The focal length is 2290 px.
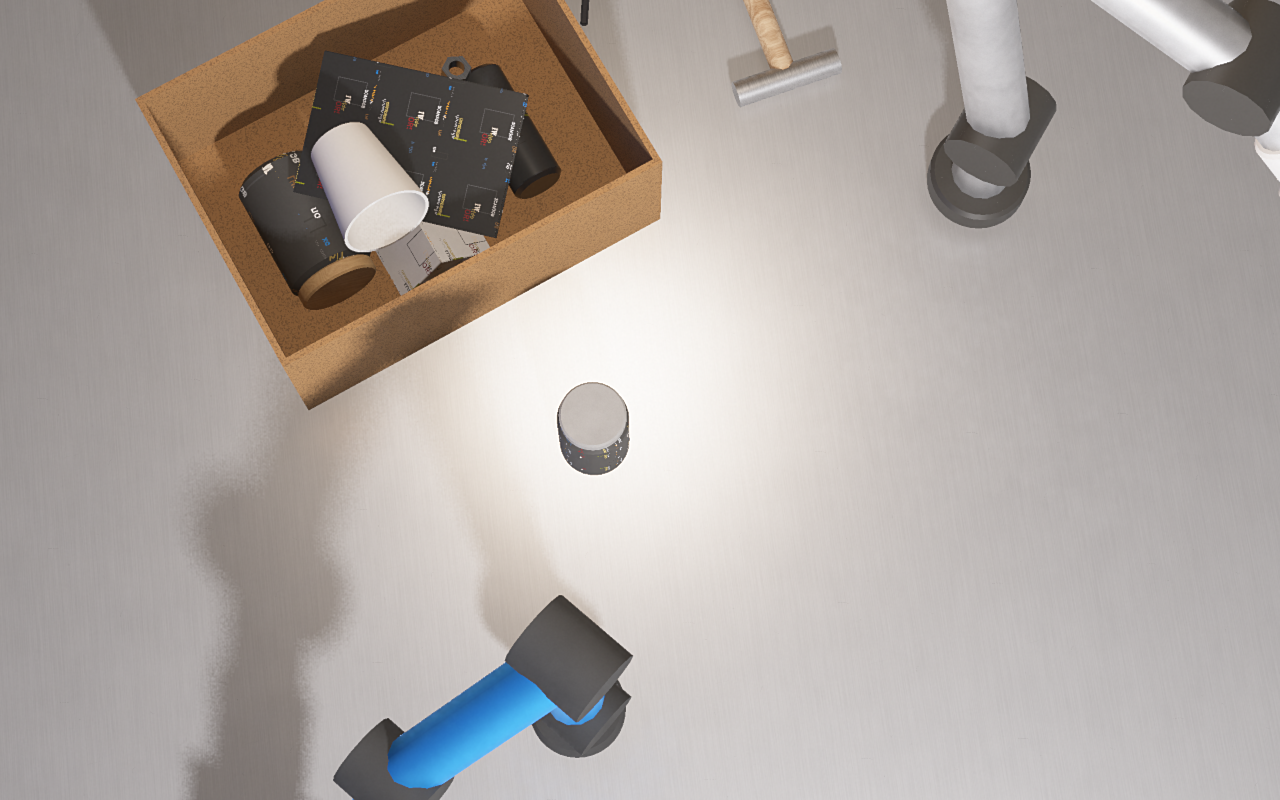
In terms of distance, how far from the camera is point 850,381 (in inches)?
89.34

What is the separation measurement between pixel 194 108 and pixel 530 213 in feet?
1.133

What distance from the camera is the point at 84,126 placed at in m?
2.331

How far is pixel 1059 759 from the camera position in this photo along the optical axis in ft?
7.157

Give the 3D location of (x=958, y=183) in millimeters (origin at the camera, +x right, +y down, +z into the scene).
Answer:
(316, -215, 2274)

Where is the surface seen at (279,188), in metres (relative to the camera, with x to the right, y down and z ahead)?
(-0.349, -0.205, 2.222)

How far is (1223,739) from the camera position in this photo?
218.6 cm

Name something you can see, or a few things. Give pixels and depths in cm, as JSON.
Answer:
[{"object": "hammer", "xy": [780, 61], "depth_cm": 232.2}, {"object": "jar", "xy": [303, 236], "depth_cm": 221.0}]

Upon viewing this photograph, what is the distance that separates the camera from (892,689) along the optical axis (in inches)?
86.50

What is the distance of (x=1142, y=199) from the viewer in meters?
2.315

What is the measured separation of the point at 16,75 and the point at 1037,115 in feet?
3.380

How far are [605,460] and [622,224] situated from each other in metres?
0.242

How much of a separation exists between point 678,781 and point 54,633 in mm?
616

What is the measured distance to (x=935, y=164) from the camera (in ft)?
7.502

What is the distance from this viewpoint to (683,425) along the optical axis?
2.258m
